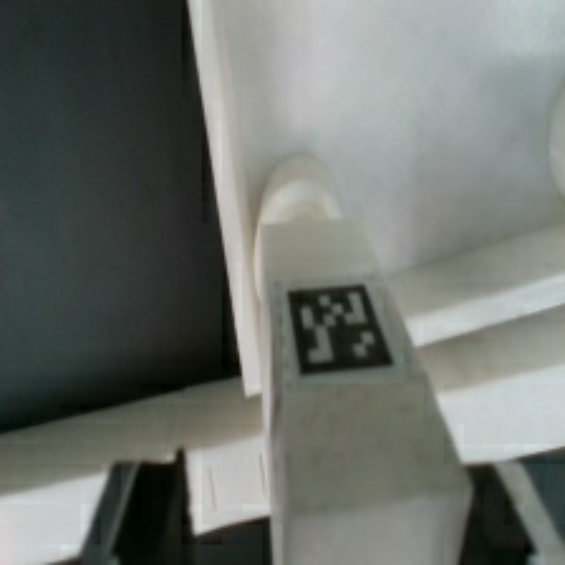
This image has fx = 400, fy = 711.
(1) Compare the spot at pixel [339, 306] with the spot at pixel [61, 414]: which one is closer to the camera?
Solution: the spot at pixel [339, 306]
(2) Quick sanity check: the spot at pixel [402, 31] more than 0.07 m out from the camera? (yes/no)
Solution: yes
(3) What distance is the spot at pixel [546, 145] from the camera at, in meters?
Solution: 0.157 m
